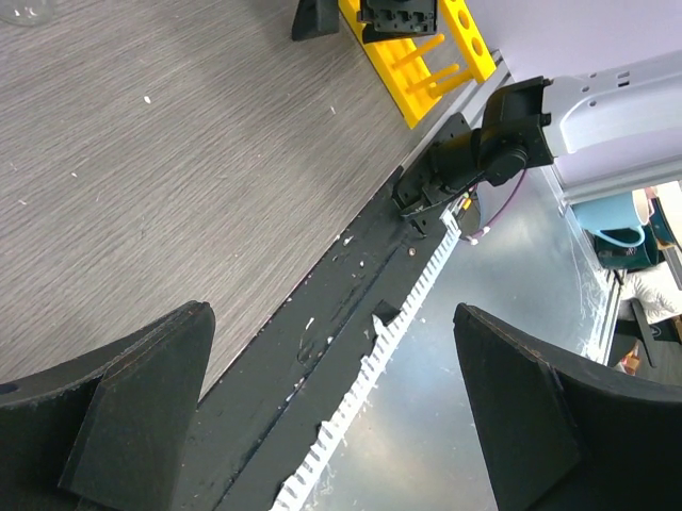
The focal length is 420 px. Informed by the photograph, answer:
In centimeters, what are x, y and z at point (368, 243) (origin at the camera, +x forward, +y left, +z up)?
(44.0, -2.7, 1.5)

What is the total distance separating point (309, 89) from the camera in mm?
418

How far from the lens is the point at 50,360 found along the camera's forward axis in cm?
25.2

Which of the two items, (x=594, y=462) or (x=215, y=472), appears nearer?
(x=594, y=462)

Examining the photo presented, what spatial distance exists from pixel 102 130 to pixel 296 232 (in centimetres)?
17.0

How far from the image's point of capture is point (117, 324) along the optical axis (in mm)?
278

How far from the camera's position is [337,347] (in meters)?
0.392

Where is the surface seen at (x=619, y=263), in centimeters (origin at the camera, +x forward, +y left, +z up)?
(83.1, -55.6, -1.2)

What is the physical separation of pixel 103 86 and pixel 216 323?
18.9 cm

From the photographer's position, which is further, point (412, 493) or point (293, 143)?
point (412, 493)

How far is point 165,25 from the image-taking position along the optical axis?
1.082 feet

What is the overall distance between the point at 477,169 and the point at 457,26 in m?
0.148

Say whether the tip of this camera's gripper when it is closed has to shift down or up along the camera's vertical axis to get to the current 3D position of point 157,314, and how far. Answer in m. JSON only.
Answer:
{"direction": "down", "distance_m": 0.022}

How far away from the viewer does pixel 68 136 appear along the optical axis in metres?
0.276

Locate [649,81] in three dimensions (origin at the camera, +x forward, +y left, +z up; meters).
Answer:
(0.348, -0.258, 0.148)

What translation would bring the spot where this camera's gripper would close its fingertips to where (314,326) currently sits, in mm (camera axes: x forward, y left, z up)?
(232, 21, -44)

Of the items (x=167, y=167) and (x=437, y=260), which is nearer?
(x=167, y=167)

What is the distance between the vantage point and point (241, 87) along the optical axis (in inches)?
14.44

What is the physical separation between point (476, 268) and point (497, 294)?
5.6 cm

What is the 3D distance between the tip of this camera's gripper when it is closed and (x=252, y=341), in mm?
211

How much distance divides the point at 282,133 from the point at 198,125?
0.081m

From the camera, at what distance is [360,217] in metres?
0.439

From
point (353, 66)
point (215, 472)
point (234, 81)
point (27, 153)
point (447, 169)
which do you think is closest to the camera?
point (27, 153)

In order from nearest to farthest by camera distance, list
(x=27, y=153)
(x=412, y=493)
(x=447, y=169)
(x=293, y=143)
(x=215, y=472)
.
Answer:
(x=27, y=153) → (x=215, y=472) → (x=293, y=143) → (x=412, y=493) → (x=447, y=169)

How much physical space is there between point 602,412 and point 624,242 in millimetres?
868

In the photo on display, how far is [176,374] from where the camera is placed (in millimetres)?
115

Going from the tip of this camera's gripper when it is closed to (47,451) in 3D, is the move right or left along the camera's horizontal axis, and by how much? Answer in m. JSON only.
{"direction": "left", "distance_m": 0.042}
